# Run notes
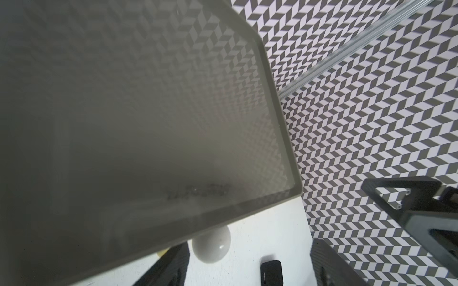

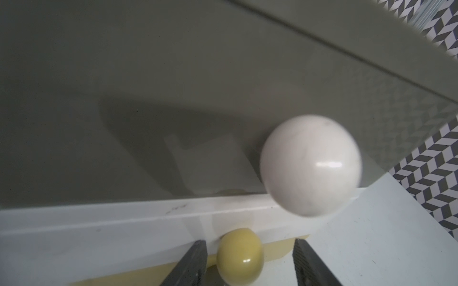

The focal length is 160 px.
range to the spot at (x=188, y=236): 8.8 cm
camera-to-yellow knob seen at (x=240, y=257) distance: 9.2 cm
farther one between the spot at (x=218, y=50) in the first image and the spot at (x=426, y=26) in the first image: the spot at (x=426, y=26) in the first image
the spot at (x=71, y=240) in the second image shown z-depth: 6.3 cm
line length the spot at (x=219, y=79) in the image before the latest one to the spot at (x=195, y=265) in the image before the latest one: 29.4 cm
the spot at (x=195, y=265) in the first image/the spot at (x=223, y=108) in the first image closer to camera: the spot at (x=223, y=108) in the first image
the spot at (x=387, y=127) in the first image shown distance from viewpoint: 52.4 cm
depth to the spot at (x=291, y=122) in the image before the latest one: 75.0 cm
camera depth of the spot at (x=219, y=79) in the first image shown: 13.2 cm
